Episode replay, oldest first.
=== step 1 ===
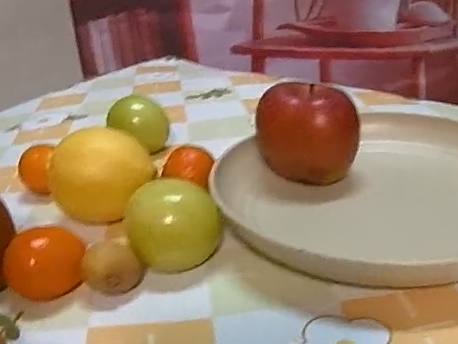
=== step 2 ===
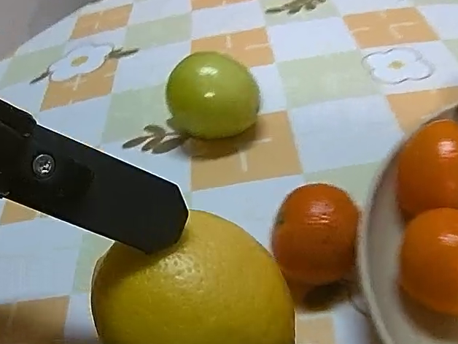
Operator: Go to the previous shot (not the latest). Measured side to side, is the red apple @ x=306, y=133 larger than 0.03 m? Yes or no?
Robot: Yes.
